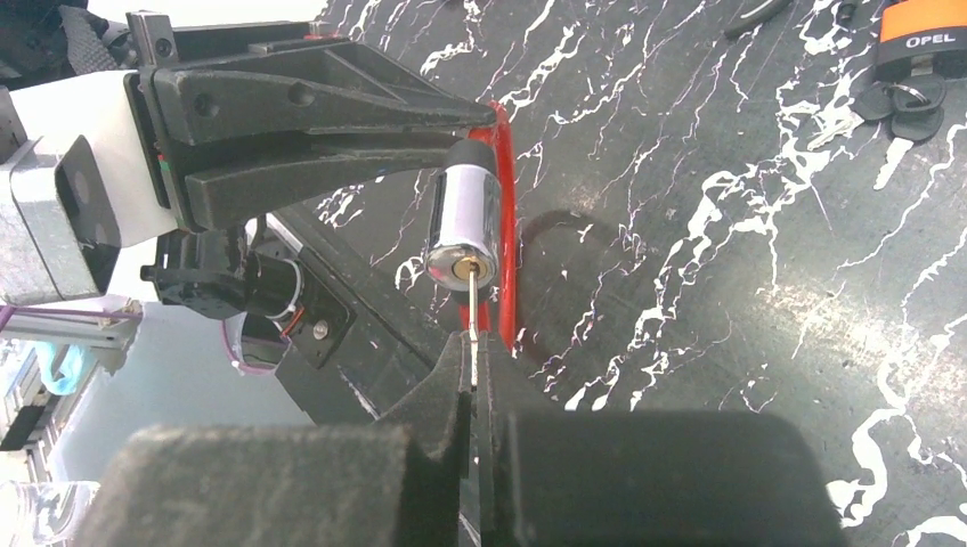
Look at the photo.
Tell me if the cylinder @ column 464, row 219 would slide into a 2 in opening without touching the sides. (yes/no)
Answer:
Yes.
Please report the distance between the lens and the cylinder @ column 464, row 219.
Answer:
Approx. 0.16 m.
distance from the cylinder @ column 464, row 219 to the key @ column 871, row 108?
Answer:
Approx. 0.29 m.
